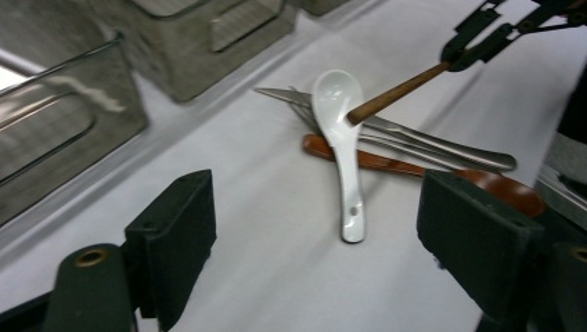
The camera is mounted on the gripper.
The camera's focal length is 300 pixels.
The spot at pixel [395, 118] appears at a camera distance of 10.4 in.
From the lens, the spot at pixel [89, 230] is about 7.1 in away.
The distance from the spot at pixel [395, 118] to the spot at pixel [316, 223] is 4.9 in.
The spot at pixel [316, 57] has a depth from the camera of 11.3 in.
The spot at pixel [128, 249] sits 2.6 in from the camera.
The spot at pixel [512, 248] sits 2.5 in from the camera.
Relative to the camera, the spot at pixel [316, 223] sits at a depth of 8.1 in.
